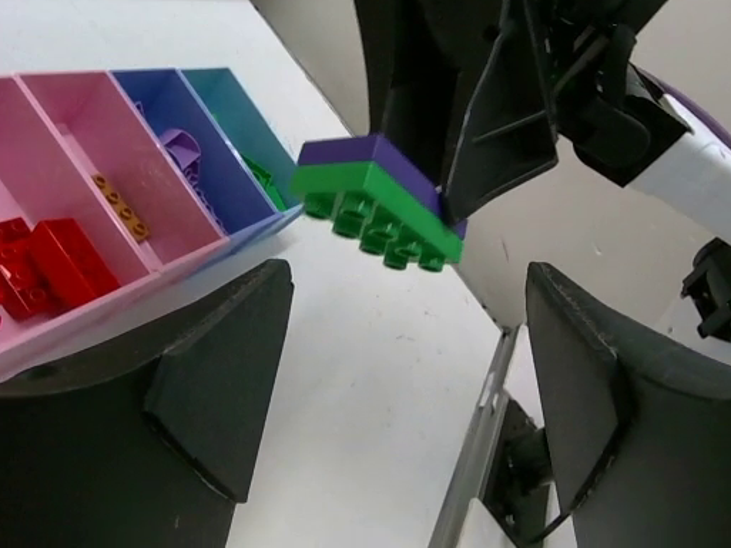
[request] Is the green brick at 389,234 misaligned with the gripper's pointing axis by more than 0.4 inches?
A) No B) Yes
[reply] B
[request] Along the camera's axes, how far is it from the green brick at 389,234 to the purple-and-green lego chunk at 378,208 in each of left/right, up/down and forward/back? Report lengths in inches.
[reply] Left: 0.1 inches, up: 0.3 inches, back: 0.4 inches
